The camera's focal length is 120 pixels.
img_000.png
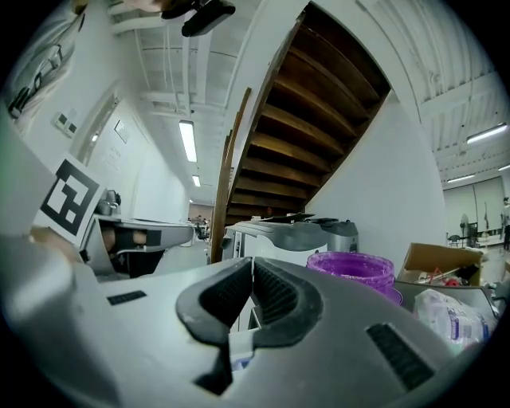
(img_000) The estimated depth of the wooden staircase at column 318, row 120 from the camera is 97.7 cm.
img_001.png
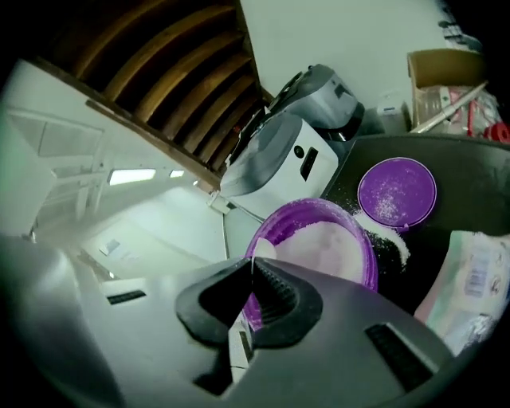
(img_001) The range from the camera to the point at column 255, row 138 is 42.0 cm.
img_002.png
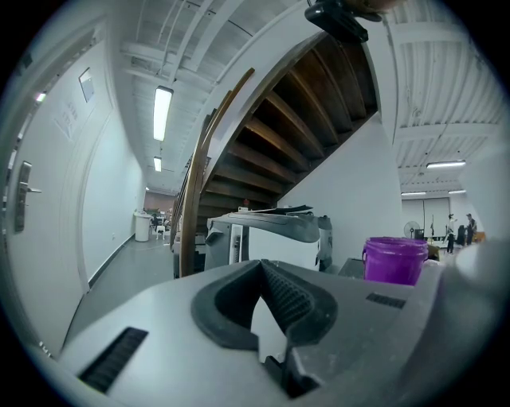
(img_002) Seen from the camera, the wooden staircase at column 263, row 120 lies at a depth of 96.9 cm.
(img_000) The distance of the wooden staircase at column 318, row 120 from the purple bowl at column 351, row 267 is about 128.6 cm.
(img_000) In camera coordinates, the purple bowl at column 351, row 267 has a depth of 21.6 cm.
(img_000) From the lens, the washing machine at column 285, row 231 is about 54.0 cm away.
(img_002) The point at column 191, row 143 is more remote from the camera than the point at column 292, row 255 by 167.9 cm.
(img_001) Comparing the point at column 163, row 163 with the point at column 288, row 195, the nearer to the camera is the point at column 288, row 195.
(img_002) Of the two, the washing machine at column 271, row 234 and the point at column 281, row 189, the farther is the point at column 281, row 189.
